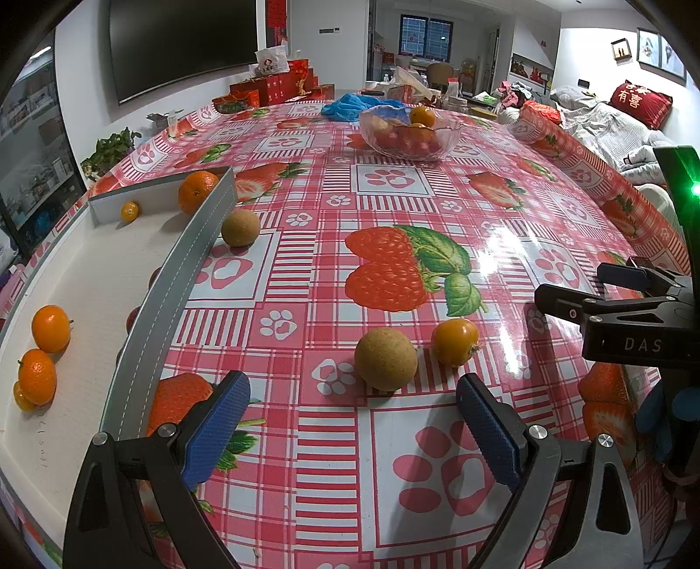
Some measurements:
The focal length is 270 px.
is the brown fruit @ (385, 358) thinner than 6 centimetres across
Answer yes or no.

Yes.

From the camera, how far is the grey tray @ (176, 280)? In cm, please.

13.0 centimetres.

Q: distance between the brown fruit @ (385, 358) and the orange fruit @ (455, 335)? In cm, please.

3.5 centimetres.

